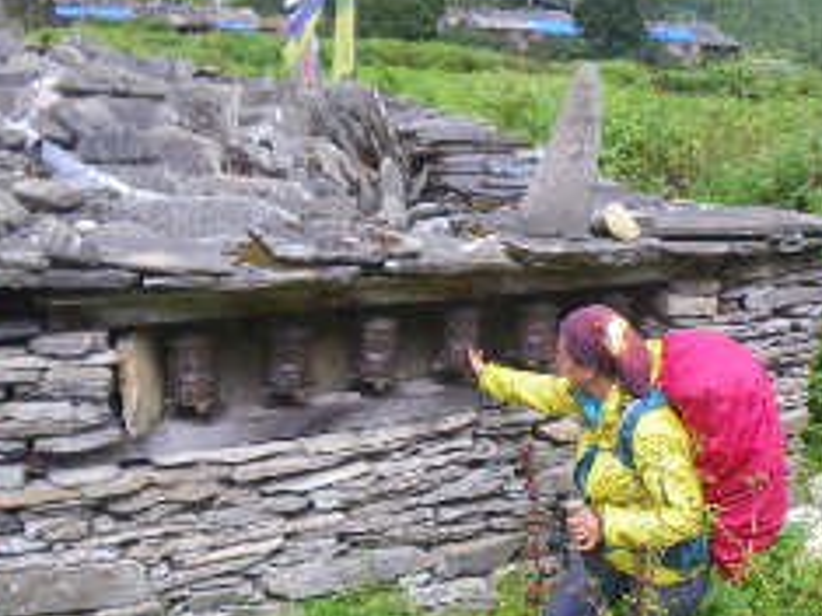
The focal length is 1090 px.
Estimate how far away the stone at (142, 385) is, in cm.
347.0
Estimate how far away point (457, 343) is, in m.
4.04
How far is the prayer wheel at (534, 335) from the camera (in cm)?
427.3
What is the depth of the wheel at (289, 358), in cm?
380.6
